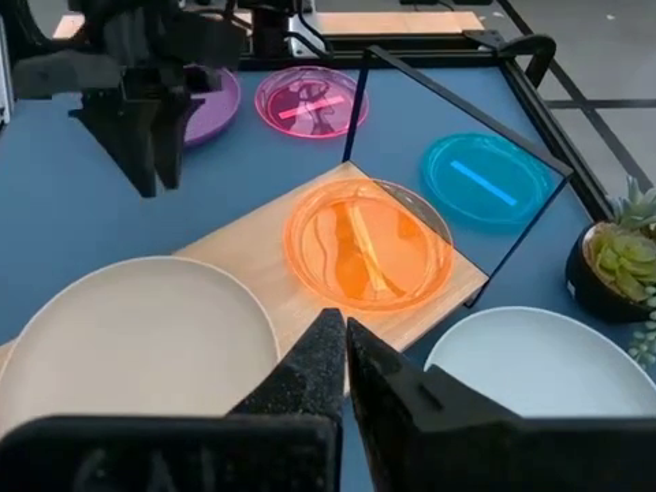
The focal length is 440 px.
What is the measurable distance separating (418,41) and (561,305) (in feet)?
1.534

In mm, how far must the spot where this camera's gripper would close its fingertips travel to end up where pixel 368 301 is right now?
285

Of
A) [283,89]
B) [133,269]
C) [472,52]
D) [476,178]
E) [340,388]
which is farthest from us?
[472,52]

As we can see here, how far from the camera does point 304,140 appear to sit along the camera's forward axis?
1.876ft

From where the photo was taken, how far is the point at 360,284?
40.2 cm

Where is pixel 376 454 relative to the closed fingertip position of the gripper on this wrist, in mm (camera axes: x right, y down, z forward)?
(7, 17, -32)

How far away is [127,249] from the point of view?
1.451ft

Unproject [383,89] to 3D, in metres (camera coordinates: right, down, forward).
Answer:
(0.080, -0.228, 0.654)

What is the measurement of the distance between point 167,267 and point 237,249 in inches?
2.94

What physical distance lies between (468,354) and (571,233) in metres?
0.220

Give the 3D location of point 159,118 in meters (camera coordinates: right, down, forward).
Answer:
(-0.137, -0.104, 0.349)

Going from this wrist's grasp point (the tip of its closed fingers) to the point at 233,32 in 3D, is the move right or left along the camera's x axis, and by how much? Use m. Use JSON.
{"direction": "left", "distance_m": 0.068}

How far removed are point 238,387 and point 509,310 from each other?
0.824ft

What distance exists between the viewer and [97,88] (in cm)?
25.7

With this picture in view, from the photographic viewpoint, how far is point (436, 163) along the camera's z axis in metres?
0.562

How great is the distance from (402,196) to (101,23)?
11.90 inches

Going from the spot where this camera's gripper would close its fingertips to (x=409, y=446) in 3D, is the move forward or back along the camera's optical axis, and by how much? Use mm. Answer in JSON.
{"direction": "back", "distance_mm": 48}

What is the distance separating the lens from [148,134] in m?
0.317

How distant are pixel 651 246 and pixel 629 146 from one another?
1830 mm

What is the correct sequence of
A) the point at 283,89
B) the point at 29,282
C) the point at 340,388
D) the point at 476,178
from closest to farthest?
the point at 340,388 → the point at 29,282 → the point at 476,178 → the point at 283,89

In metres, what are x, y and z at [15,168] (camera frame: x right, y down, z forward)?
(-0.373, -0.093, 0.498)

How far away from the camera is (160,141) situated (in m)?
0.357

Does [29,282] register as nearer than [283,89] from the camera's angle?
Yes

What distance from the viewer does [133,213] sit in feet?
1.546

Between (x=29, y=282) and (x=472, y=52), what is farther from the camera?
(x=472, y=52)

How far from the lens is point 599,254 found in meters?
0.412

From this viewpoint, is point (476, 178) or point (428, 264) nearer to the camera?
point (428, 264)
